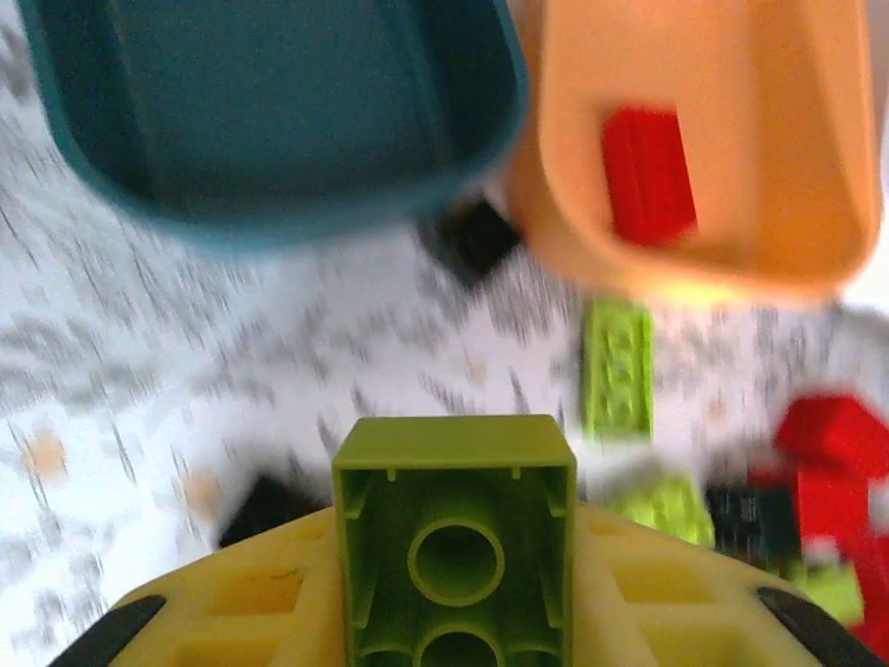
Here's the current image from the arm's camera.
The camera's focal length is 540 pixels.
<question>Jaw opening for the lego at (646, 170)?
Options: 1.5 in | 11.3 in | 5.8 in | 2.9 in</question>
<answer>1.5 in</answer>
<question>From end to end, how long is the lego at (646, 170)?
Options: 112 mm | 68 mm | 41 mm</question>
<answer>68 mm</answer>
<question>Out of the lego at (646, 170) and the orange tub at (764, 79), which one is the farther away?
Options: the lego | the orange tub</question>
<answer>the orange tub</answer>
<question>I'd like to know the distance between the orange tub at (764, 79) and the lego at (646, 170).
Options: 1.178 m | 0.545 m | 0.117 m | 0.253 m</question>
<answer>0.117 m</answer>
